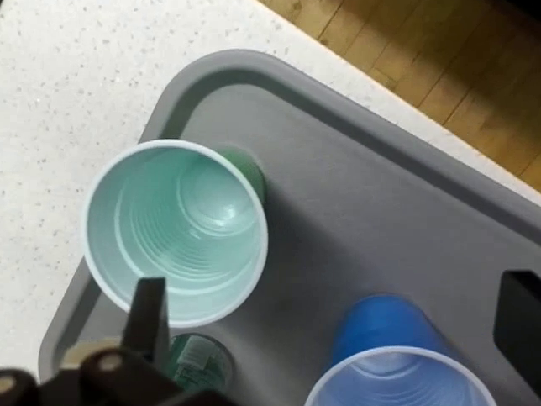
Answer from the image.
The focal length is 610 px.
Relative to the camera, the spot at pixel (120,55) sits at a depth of 15.6 inches.
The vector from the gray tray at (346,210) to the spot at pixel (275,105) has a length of 3.2 inches.
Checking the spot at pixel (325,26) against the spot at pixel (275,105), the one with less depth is the spot at pixel (275,105).
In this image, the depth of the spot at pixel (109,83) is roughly 15.8 inches.
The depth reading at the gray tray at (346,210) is 15.6 inches.
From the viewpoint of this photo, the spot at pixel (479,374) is 16.0 inches away.
